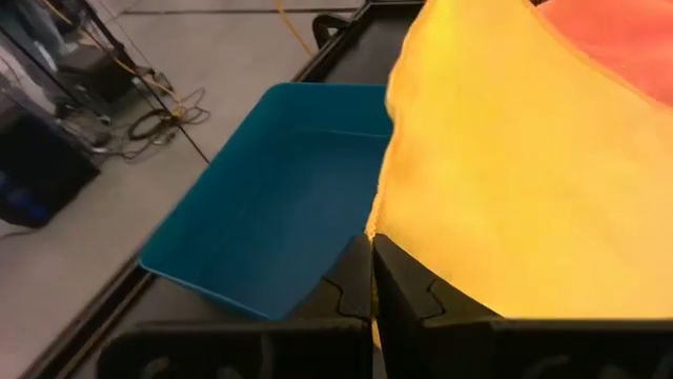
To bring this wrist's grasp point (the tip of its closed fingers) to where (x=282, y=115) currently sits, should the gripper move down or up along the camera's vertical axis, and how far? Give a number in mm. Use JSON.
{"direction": "up", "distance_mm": 117}

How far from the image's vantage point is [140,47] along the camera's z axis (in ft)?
10.865

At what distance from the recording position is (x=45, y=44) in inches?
90.88

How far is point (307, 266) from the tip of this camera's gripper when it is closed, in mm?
229

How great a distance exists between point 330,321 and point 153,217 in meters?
1.990

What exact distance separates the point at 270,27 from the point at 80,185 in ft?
6.072

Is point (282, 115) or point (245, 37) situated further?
point (245, 37)

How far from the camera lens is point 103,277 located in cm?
158.8

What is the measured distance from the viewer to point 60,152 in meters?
1.987

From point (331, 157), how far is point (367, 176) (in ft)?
0.191

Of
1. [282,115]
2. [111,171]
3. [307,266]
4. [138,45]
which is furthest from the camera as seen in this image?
[138,45]

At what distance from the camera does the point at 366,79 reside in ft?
1.622

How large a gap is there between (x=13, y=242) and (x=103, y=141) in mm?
808

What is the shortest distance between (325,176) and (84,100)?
2.893m

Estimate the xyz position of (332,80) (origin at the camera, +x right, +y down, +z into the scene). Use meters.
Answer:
(-0.010, -0.171, 0.517)

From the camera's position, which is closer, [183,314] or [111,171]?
[183,314]

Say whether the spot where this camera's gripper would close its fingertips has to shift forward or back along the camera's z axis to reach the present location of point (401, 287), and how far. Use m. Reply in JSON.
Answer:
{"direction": "back", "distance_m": 0.039}

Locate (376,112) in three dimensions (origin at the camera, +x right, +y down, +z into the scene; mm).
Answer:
(42, -90, 380)

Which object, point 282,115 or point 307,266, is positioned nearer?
point 307,266

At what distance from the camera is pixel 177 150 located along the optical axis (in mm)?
2099

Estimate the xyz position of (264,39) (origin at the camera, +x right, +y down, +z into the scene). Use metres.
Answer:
(-0.605, -1.240, 2.740)

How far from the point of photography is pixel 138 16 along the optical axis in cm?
396.7

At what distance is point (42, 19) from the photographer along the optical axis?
2.257 meters

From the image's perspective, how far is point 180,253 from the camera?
32.6 centimetres

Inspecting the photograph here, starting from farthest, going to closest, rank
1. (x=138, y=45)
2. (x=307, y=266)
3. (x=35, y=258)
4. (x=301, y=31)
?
(x=138, y=45) → (x=301, y=31) → (x=35, y=258) → (x=307, y=266)

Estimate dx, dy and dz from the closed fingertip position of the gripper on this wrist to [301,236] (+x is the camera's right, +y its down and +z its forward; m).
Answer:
(-0.049, 0.026, 0.244)

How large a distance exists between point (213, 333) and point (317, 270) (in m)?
0.296
